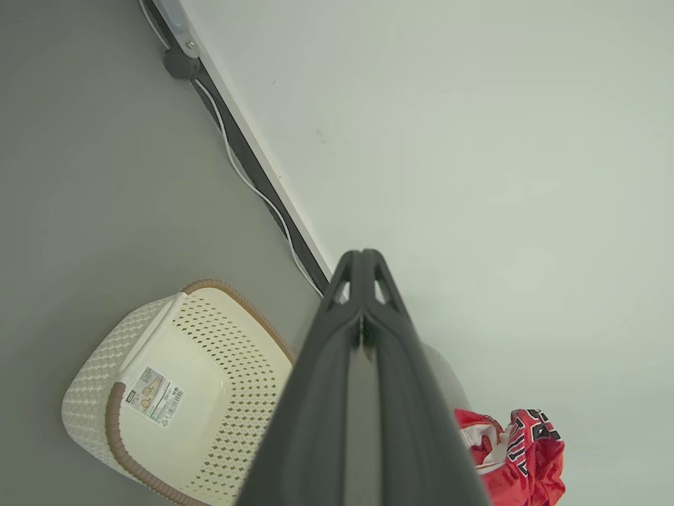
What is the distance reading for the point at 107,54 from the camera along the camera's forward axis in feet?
1.599

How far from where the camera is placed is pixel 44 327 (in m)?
0.376

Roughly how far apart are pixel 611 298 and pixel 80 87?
3.239 ft

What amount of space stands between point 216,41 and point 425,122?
0.380m

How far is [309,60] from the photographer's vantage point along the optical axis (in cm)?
55.4

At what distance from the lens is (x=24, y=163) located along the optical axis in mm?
382

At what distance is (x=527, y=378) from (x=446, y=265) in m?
0.439

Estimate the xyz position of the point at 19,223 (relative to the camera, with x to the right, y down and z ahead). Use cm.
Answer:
(-34.5, -3.2, 37.1)

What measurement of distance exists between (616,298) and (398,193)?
1.635 ft

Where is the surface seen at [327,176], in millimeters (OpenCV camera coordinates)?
(-17, -152, 685)

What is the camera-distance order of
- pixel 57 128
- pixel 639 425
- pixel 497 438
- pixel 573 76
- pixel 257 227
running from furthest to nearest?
pixel 639 425 → pixel 257 227 → pixel 497 438 → pixel 573 76 → pixel 57 128

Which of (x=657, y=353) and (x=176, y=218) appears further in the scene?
(x=657, y=353)

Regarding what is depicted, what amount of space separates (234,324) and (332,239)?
35.0 cm

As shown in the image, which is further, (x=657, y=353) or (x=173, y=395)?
(x=657, y=353)

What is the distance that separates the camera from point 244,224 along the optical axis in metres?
0.686

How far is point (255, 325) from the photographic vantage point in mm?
488

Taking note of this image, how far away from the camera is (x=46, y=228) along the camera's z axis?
1.287 feet

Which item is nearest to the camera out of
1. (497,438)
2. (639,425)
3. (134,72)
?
(134,72)

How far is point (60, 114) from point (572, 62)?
0.687 meters

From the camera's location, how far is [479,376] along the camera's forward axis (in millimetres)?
951

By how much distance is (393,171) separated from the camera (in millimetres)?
641

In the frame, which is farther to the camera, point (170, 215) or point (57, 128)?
point (170, 215)

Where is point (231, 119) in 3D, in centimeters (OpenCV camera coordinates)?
(-19.8, -25.3, 64.8)
